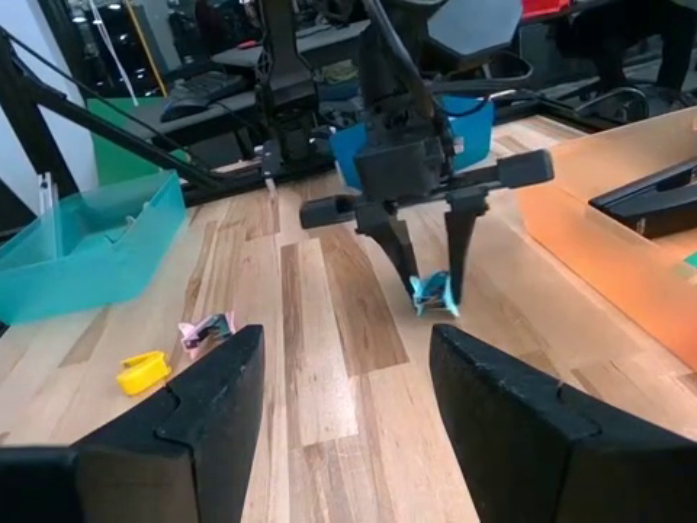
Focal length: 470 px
How far should you strafe to line up with the black stapler? [centimeters]
=> Right 27.7 cm.
Quick sanity check: is the remover closer than 10 cm to the end effector tips?
=> No.
if the hand moves 11 cm straight ahead, does it still fall short of the black stapler
=> Yes.
